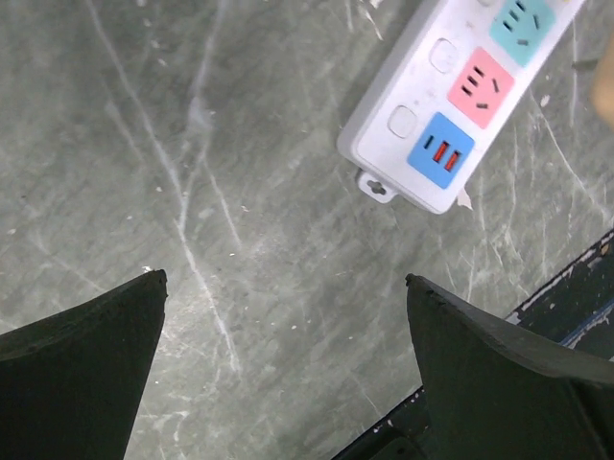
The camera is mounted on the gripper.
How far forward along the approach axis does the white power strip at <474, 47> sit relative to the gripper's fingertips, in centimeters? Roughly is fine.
That'd be 14 cm.
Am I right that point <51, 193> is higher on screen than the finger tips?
Yes.
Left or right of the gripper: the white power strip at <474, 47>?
Right, judging by the image.
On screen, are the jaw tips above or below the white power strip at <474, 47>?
The jaw tips appear below the white power strip at <474, 47> in the photo.
